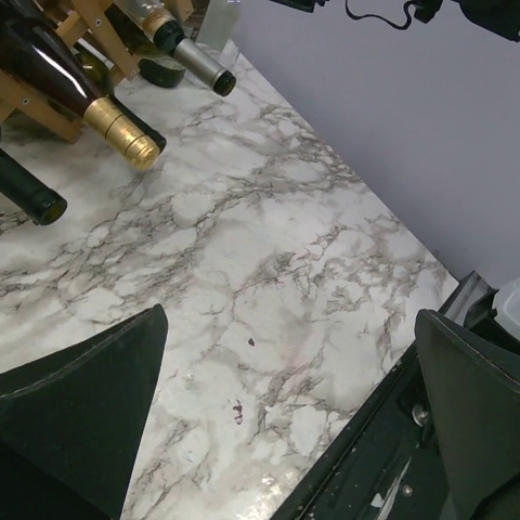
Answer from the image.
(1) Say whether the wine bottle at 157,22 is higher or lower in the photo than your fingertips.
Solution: In the photo, the wine bottle at 157,22 appears higher than the fingertips.
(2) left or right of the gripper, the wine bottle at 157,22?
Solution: Should be left.
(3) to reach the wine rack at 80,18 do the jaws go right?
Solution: Nope
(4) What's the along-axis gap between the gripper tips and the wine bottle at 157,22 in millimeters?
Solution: Roughly 325 millimeters ahead of the tips.
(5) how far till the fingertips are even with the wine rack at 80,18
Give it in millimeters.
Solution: The wine rack at 80,18 is 353 millimeters ahead.
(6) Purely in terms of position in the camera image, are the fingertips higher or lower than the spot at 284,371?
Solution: The fingertips are higher in the camera image.
